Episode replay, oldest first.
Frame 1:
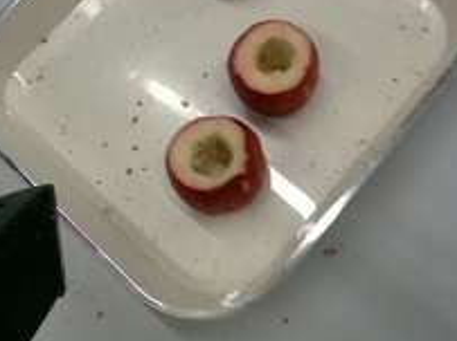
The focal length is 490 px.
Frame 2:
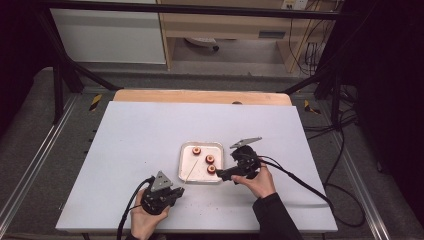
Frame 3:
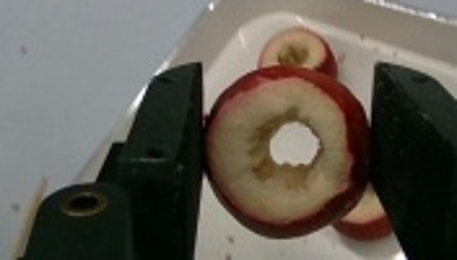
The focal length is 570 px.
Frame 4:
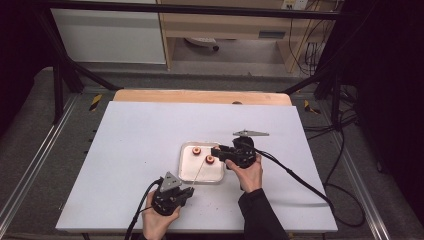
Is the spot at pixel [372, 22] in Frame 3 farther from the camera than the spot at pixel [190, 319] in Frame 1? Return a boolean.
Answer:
True
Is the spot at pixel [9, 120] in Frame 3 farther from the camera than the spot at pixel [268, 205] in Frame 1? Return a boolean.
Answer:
True
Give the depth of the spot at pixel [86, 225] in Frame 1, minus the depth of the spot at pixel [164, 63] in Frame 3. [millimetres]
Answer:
-88 mm
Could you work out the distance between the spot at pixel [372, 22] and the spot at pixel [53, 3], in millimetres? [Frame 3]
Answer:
204 mm
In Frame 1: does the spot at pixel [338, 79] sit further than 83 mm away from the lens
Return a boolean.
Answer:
True
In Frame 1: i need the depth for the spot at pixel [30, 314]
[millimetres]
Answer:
79 mm
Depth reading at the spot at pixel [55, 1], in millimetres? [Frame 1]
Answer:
203 mm
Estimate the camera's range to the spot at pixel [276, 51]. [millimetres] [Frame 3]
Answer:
219 mm
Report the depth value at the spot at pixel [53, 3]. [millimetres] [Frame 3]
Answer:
338 mm
